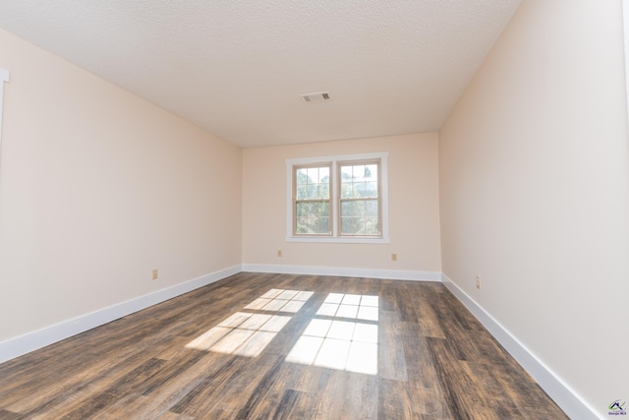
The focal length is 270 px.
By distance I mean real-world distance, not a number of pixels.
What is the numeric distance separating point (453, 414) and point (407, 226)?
3.27 m

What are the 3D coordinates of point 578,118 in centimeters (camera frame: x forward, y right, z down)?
(125, 124, -43)

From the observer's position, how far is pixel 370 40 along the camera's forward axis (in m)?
2.05

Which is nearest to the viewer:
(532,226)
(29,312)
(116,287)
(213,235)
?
(532,226)

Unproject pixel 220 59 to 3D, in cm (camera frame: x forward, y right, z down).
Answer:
(229, -81, -130)

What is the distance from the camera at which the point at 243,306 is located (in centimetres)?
304

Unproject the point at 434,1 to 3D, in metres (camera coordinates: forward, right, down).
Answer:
(1.69, 0.77, -1.33)

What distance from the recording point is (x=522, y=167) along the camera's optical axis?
1.76 meters

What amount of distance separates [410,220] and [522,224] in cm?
264

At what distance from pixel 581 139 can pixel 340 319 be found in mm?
2226

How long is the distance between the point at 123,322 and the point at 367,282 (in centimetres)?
309

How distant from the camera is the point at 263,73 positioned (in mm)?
2512

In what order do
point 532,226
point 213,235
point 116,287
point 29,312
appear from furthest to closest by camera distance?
point 213,235 → point 116,287 → point 29,312 → point 532,226

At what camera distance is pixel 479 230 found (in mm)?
2572

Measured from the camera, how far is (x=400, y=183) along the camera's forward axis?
4441 millimetres

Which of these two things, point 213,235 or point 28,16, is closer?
point 28,16

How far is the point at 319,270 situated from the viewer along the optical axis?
470 centimetres

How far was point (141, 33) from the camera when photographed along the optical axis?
1.97m

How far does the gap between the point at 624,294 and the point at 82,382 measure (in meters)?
2.79

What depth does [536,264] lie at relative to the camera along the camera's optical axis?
1619mm

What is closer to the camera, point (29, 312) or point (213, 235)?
point (29, 312)

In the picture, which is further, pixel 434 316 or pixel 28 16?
pixel 434 316

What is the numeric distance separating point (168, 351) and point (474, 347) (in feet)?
7.63
